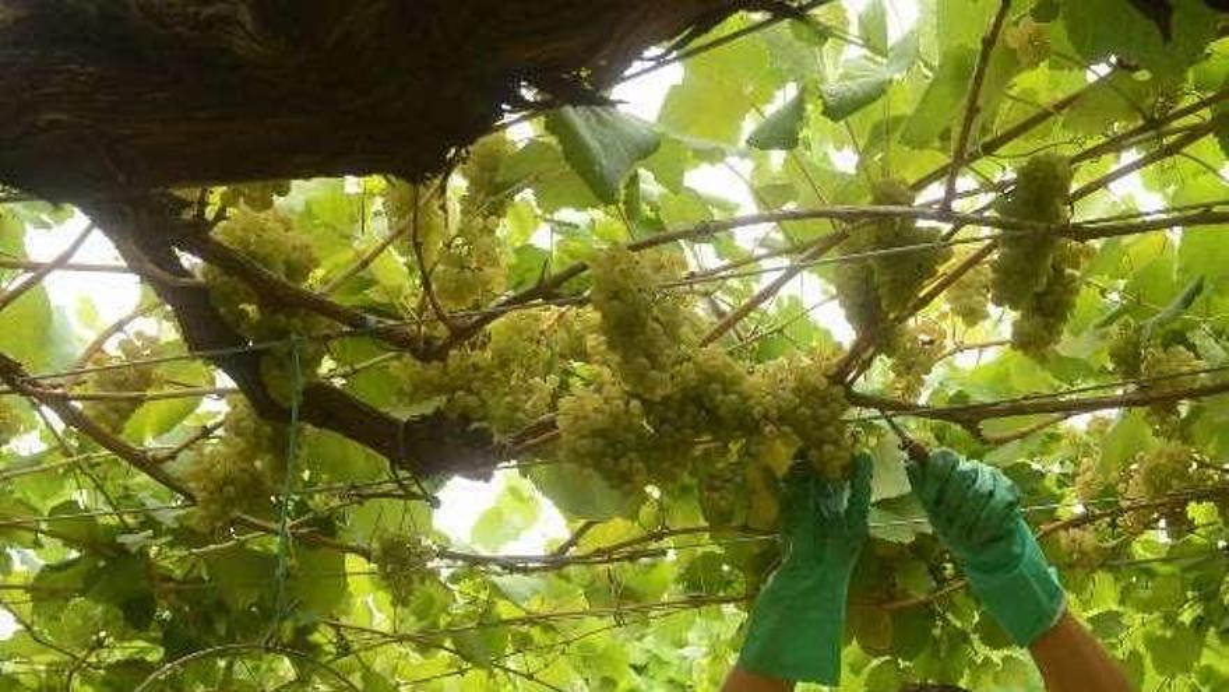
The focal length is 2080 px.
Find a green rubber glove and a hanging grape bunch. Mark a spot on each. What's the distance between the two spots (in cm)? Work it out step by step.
Green rubber glove: pixel (809, 578), depth ≈ 252.4 cm
Hanging grape bunch: pixel (1038, 256), depth ≈ 207.2 cm
Gap in the image plane ≈ 41.5 cm
Depth gap = 252.4 − 207.2 = 45.2 cm
Total distance = √(gap in the image plane² + depth gap²) = √(41.5² + 45.2²) = 61.4 cm
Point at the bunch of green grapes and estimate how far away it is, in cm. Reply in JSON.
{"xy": [253, 309], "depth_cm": 223.5}
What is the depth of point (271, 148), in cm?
190.2
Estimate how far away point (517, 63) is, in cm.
183.8
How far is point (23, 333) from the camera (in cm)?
262.2
